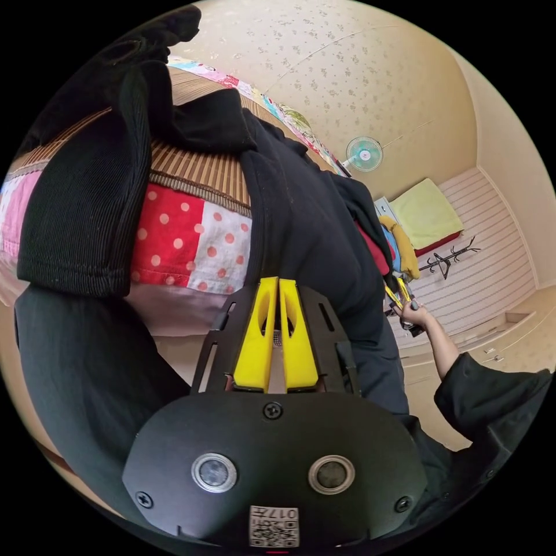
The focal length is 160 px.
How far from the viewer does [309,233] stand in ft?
0.97

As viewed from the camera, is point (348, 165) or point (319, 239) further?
point (348, 165)

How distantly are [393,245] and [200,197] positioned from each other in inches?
41.30

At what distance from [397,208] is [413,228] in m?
0.50

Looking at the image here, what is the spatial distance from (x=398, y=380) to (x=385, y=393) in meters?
0.08

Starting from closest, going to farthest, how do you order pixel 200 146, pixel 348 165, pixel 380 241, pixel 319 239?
pixel 200 146 < pixel 319 239 < pixel 380 241 < pixel 348 165

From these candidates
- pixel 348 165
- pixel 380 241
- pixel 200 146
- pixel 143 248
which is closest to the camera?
pixel 143 248

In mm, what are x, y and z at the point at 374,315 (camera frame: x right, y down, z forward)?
(355, 118, 557)

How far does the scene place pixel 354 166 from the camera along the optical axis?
1.67m

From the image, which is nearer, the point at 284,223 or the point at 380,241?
the point at 284,223

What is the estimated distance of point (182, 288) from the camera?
0.593 feet

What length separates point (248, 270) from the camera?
0.732 feet

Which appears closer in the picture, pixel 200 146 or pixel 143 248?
pixel 143 248

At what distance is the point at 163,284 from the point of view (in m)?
0.16

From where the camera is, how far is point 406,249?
84.3 centimetres

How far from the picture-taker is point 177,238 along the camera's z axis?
0.508 feet

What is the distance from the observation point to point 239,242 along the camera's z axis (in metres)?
0.21

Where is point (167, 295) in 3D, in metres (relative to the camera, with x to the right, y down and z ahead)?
(-0.148, 0.015, 0.180)

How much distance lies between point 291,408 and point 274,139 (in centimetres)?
66.5

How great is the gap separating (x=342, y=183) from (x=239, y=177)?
1.811 feet

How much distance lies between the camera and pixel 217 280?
20.2cm

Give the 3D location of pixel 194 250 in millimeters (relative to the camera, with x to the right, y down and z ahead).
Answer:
(-100, -39, 170)

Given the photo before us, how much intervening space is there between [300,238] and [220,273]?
0.487 feet
